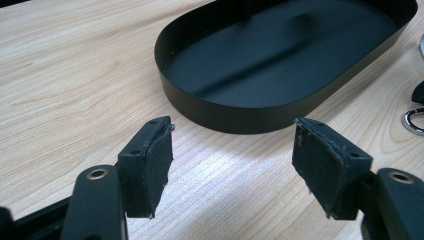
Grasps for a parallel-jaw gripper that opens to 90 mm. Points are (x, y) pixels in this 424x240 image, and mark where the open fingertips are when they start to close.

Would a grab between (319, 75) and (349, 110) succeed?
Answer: Yes

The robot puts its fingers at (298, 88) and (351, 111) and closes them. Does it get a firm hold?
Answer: Yes

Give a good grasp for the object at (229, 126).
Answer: [[311, 86], [335, 115]]

